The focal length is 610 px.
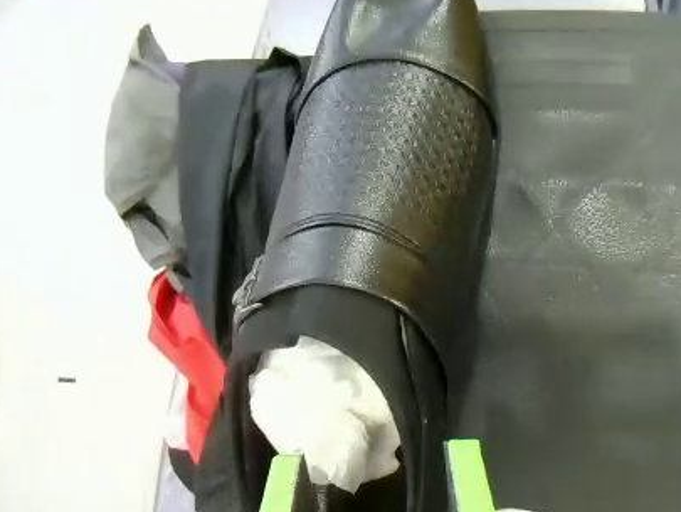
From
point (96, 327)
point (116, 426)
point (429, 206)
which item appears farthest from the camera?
point (96, 327)

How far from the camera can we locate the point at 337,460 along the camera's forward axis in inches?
7.33

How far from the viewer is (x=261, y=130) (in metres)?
0.632

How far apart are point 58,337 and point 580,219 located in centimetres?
188.5

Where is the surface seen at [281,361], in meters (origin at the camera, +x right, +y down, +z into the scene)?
(-0.018, 0.033, 0.188)

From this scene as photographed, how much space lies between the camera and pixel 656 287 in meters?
0.217

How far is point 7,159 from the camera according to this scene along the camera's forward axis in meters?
2.232

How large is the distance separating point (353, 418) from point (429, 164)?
0.087 metres

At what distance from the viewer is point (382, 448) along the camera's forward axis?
0.622ft

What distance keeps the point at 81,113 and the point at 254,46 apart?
0.758m

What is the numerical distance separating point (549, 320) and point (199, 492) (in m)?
0.712

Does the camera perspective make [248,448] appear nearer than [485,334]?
Yes

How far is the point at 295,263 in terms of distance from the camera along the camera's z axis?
7.12 inches

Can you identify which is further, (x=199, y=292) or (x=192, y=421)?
(x=192, y=421)

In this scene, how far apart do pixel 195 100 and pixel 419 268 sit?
1.813 feet

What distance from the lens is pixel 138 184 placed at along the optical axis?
2.325ft

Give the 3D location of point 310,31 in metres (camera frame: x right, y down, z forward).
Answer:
(-0.091, -0.648, 1.684)

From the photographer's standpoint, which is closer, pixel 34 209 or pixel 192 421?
pixel 192 421

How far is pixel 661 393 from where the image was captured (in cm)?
21.5

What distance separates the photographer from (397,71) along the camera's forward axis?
0.219 m

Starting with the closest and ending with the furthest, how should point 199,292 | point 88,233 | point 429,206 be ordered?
point 429,206 < point 199,292 < point 88,233

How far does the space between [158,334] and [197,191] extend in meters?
0.251

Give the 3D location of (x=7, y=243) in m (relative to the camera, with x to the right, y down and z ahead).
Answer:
(-1.251, -0.069, 2.067)
